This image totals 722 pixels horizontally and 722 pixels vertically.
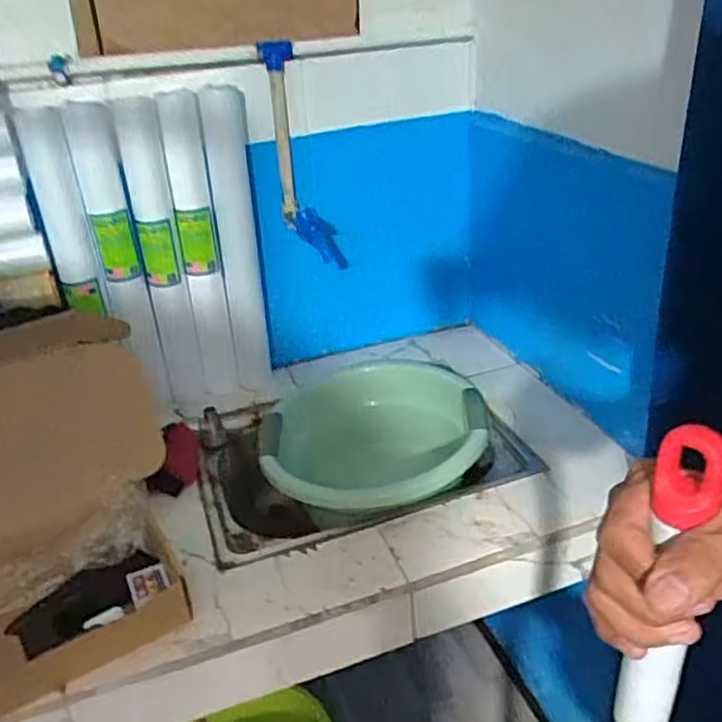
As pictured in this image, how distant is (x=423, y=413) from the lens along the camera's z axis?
1249mm

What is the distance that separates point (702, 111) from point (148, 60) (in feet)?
2.405

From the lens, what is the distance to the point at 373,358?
1355 millimetres

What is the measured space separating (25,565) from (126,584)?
128mm

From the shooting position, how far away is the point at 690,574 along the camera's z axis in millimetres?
318

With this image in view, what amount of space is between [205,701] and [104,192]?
2.396ft

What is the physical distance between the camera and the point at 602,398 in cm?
107.9

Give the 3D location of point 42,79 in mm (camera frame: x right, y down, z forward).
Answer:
(-450, -397, 1005)

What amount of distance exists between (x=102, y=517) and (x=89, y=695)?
22.1 centimetres

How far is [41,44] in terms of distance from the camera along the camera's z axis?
3.635ft

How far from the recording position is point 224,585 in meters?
0.885

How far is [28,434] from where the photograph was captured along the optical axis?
0.894 meters

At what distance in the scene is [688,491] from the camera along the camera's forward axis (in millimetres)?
330

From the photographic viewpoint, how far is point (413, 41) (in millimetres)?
1134

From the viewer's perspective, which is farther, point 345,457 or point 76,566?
point 345,457

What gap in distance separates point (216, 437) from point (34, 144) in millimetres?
519

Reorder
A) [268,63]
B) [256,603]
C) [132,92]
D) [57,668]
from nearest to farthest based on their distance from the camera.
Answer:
[57,668] → [256,603] → [132,92] → [268,63]

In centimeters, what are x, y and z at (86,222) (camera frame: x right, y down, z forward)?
(-41.6, -21.0, 108.0)

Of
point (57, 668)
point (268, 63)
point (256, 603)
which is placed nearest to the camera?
point (57, 668)

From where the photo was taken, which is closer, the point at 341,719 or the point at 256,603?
the point at 256,603

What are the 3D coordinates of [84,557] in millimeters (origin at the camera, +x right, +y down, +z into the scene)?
(-347, 246, 895)

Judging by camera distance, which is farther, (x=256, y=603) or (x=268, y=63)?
(x=268, y=63)

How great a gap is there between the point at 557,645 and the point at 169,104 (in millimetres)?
1239
